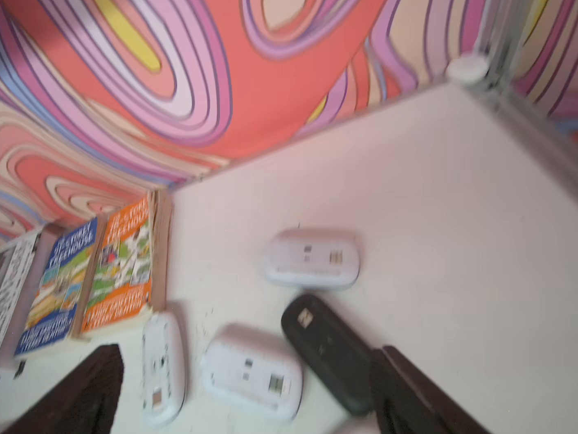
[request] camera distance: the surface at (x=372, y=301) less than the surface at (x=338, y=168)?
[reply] yes
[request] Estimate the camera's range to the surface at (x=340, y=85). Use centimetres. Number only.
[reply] 44.1
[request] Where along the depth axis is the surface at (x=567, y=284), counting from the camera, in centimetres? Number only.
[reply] 28.3
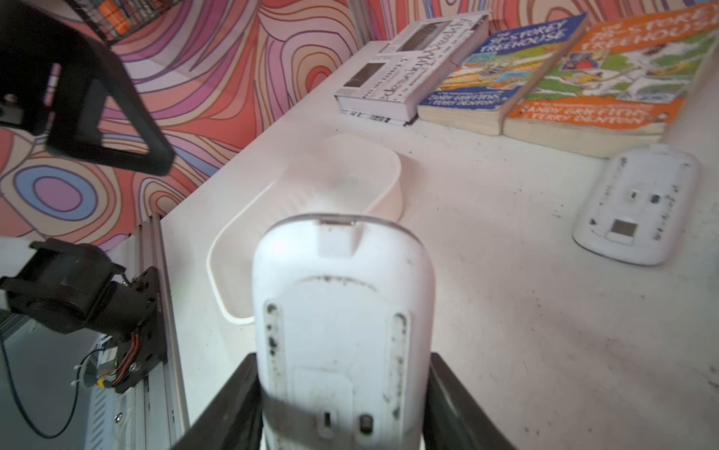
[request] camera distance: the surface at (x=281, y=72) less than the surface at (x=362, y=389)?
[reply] no
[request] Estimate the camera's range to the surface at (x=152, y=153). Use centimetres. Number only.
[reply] 15.6
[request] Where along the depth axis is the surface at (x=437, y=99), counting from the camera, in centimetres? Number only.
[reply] 38.5
